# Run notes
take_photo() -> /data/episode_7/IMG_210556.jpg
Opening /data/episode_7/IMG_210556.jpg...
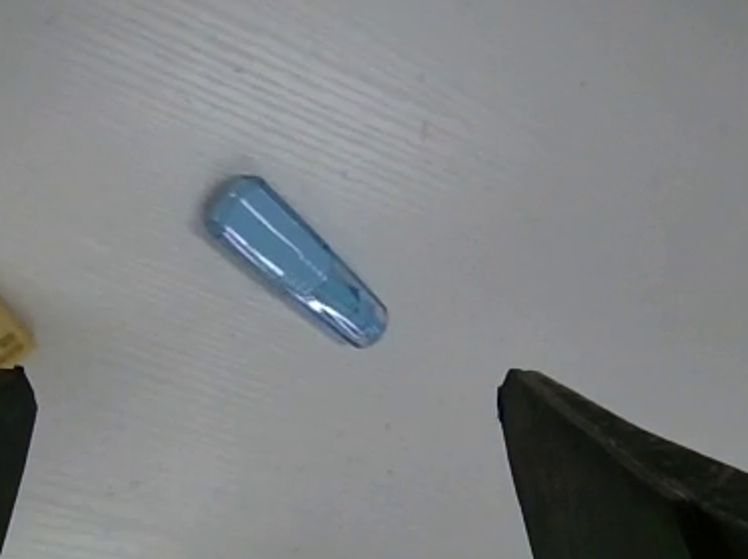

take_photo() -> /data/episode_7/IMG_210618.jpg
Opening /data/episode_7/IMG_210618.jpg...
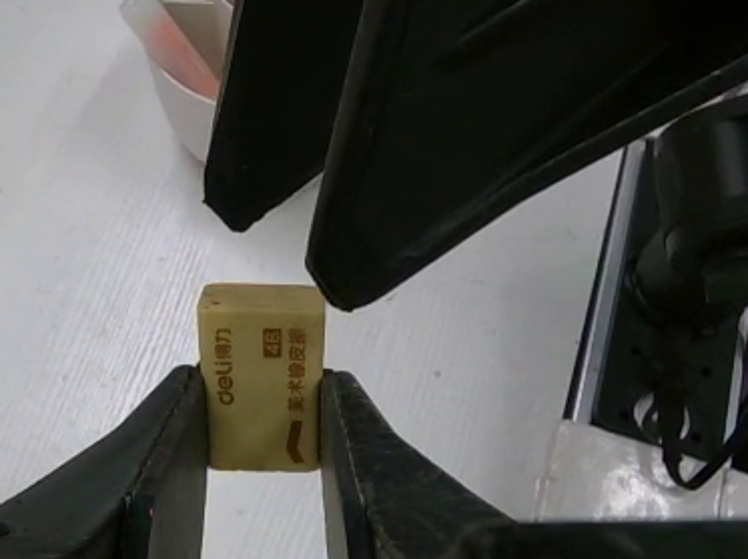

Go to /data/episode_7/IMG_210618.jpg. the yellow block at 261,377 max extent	3.3 cm
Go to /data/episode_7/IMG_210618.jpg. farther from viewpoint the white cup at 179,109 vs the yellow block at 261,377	the white cup
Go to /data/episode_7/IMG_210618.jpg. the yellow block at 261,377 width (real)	2.0 cm
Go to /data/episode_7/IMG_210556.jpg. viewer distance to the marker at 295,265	28.6 cm
